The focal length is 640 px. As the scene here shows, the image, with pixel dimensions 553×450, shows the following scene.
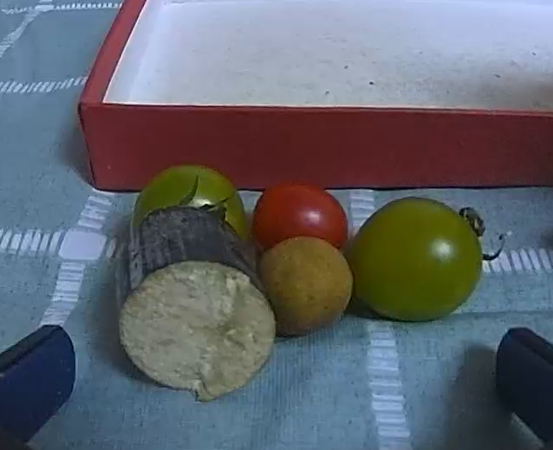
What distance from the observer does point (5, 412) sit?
0.352 feet

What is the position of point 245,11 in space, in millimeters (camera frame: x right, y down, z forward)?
(-18, -116, 338)

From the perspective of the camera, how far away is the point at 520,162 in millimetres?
212

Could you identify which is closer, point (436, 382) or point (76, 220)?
point (436, 382)

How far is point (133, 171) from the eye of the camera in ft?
0.689

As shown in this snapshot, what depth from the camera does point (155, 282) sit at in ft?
0.445

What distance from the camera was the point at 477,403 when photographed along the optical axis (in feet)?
0.474

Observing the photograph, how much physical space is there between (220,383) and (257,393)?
10 mm

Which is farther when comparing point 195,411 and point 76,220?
point 76,220

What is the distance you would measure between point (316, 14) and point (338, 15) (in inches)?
0.46

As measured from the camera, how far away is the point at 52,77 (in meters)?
0.283

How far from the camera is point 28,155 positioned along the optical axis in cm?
23.3

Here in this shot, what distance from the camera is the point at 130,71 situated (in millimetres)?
268

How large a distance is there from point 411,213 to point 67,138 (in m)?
0.144

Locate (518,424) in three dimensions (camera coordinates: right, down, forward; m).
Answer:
(0.056, 0.048, 0.138)

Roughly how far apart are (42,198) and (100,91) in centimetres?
4.3

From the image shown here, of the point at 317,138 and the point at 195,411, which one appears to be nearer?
the point at 195,411
